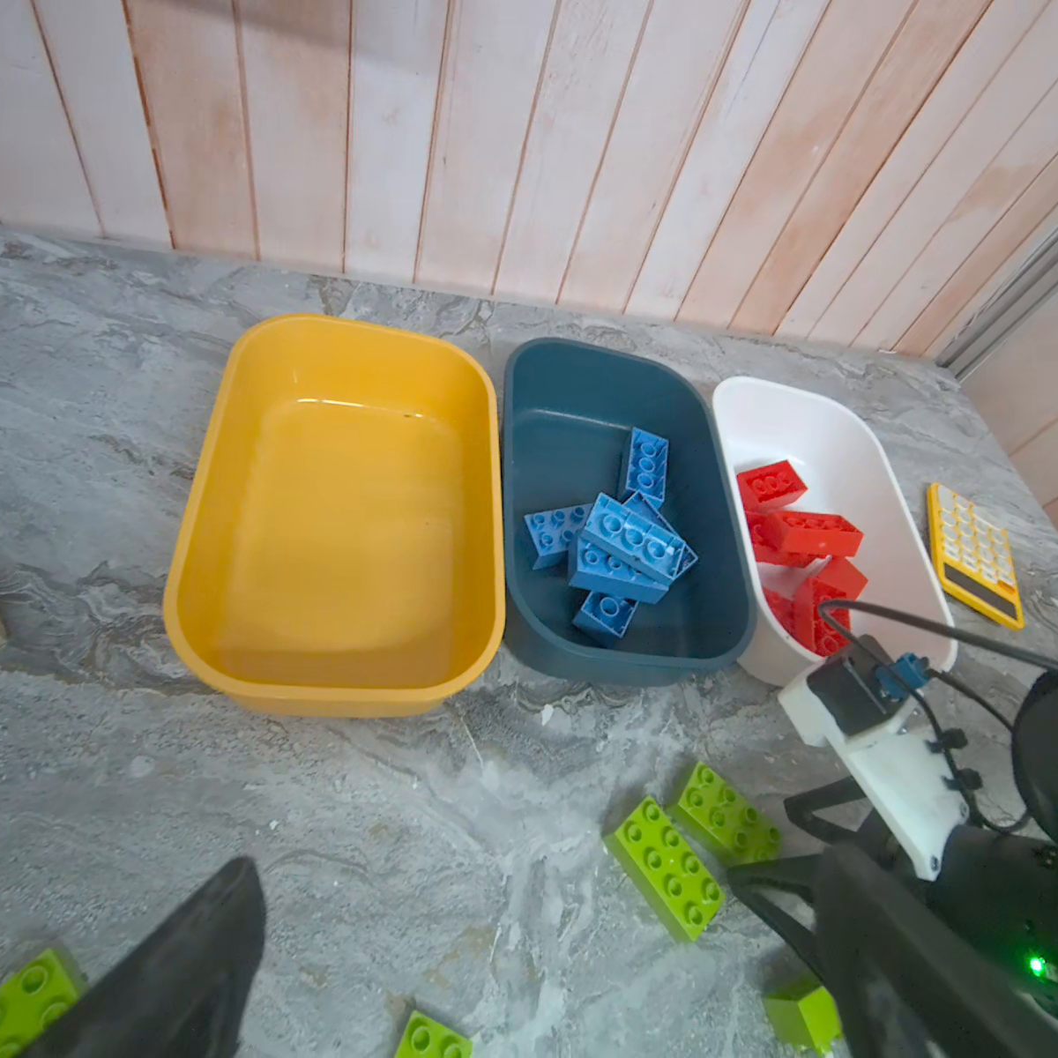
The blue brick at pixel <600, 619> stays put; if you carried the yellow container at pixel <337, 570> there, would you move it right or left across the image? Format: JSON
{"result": "right"}
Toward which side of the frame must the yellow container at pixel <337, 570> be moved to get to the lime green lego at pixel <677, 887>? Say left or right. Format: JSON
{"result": "right"}
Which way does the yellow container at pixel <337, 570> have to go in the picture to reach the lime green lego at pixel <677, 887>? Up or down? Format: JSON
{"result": "down"}
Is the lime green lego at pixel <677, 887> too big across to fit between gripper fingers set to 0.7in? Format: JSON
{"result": true}
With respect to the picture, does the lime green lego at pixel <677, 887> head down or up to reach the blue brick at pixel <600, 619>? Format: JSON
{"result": "up"}
